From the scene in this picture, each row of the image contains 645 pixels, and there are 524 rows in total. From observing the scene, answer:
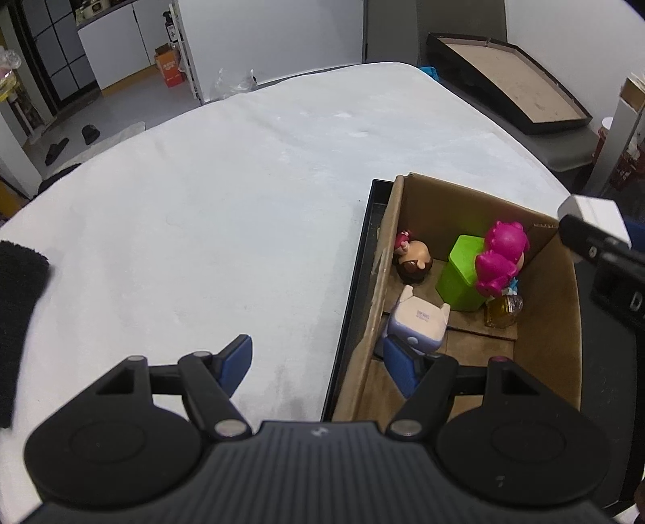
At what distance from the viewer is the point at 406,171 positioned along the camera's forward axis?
0.355 m

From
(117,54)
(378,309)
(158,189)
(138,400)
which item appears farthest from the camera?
(117,54)

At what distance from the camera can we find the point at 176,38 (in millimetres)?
1067

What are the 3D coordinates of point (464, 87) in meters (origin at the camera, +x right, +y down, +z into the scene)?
(0.324, -0.401, 0.519)

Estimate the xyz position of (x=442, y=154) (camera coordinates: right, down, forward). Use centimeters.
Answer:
(17.1, -15.7, 36.9)

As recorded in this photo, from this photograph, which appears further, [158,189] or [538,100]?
[538,100]

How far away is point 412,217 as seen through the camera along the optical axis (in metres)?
0.237

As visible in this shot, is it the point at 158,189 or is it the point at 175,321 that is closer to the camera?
the point at 175,321

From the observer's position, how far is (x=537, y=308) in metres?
0.202

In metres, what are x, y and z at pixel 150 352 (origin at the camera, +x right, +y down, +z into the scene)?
(-0.161, 0.080, 0.248)

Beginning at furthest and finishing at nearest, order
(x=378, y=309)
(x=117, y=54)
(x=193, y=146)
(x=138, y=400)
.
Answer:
(x=117, y=54) > (x=193, y=146) > (x=378, y=309) > (x=138, y=400)

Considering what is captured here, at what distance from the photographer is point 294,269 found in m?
0.288

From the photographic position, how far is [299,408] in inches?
8.68

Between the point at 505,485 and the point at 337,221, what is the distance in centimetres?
29.5

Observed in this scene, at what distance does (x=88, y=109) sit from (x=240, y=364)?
2628 millimetres

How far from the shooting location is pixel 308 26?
108.7 centimetres

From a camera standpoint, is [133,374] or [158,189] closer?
[133,374]

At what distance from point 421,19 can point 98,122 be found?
198.9 centimetres

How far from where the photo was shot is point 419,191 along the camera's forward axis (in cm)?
21.4

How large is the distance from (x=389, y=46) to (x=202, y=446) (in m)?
1.572

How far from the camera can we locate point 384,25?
3.429 feet

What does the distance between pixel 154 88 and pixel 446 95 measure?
6.446ft

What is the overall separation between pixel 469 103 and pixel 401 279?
488 mm
